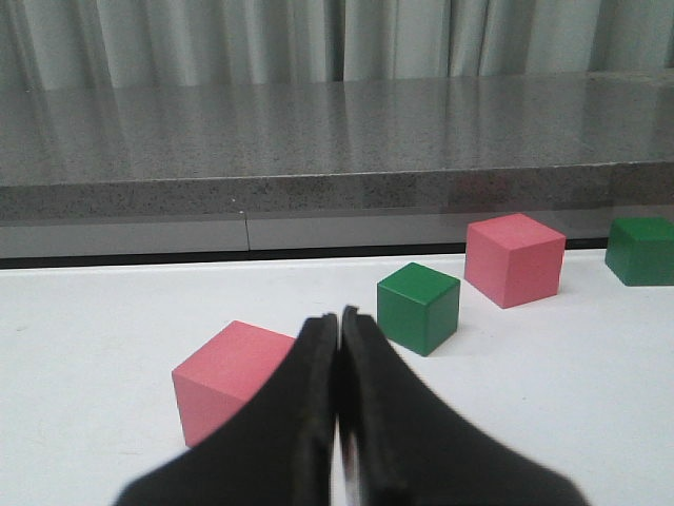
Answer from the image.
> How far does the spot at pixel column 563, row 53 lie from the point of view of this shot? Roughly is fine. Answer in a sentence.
It's roughly 1120 millimeters from the lens.
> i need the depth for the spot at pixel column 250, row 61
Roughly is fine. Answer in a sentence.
The spot at pixel column 250, row 61 sits about 1124 millimeters away.
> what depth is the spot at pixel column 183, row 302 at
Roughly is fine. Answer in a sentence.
I'd estimate 495 millimeters.
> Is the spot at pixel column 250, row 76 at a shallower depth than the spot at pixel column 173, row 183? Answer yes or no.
No.
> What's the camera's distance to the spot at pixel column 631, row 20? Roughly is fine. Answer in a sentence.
That's 1111 millimeters.
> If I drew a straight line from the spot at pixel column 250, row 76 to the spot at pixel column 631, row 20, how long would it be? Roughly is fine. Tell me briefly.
About 828 millimeters.
